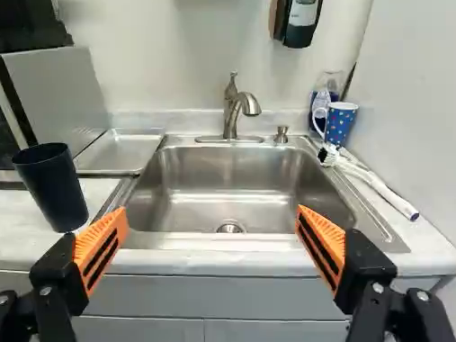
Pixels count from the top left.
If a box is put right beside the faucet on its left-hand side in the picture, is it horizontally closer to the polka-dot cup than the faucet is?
no
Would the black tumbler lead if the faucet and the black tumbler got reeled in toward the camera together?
yes
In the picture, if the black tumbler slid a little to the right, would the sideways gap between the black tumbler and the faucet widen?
no
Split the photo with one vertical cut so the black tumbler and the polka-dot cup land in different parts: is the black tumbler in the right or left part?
left
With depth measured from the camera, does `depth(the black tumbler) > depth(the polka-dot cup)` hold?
no
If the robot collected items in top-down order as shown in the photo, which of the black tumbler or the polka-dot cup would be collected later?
the black tumbler
